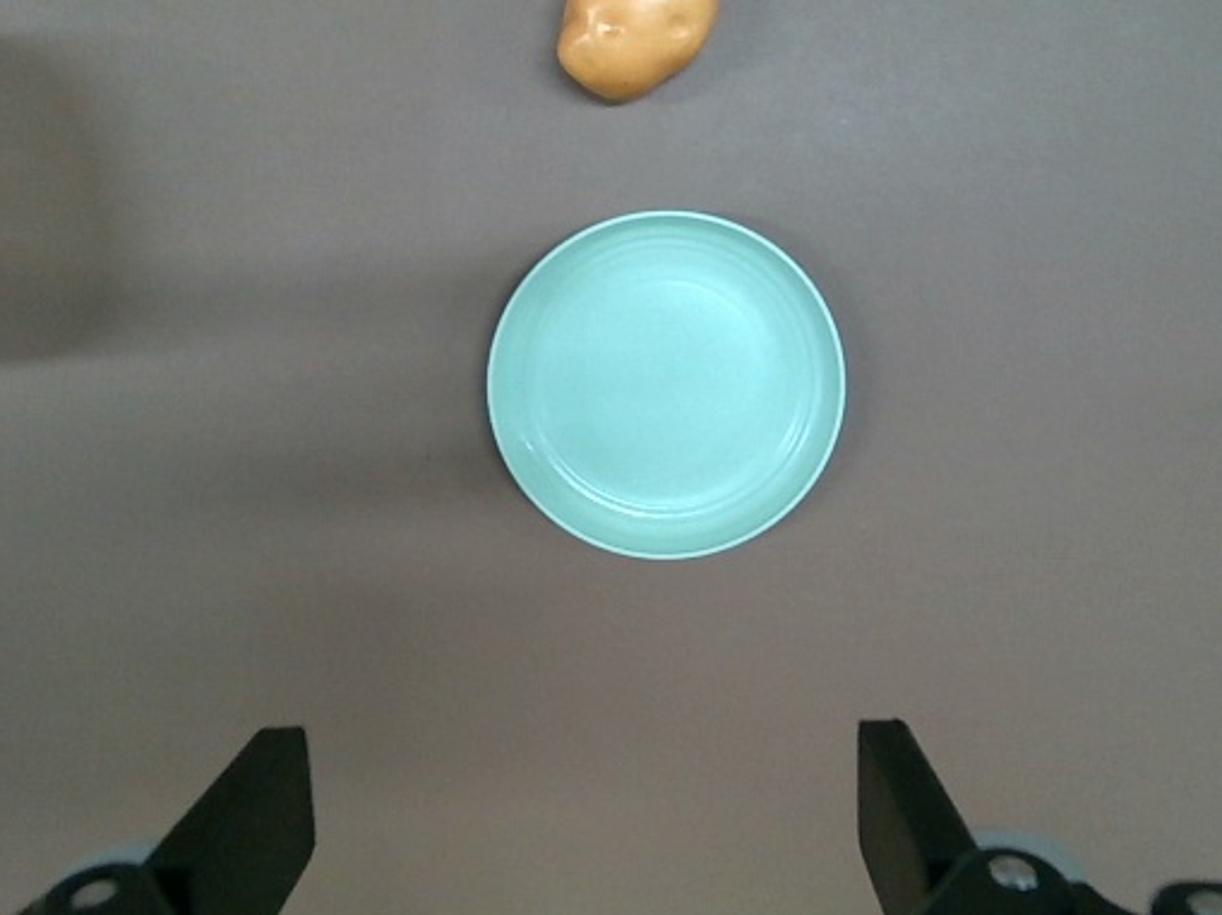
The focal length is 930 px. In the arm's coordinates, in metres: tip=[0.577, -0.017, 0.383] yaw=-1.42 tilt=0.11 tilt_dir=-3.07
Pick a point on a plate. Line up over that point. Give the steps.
Plate: pixel (666, 371)
Spot straight below the gripper: (641, 334)
Offset right in the image ≈ 0.013 m
Offset up in the image ≈ -0.021 m
Image right, in the arm's axes = (cos(yaw), sin(yaw)) = (cos(-1.42), sin(-1.42)) = (0.150, -0.989)
Image up, in the arm's axes = (-sin(yaw), cos(yaw)) = (0.989, 0.150)
Move = offset right × image right + offset up × image up = 0.013 × (0.150, -0.989) + (-0.021) × (0.989, 0.150) = (-0.019, -0.016) m
New position = tip + move = (0.577, -0.017) + (-0.019, -0.016) = (0.558, -0.033) m
Distance to move = √((-0.019)² + (-0.016)²) = 0.025 m
Lined up before moving (within 0.02 m)? 0.025 ≥ 0.02, so no
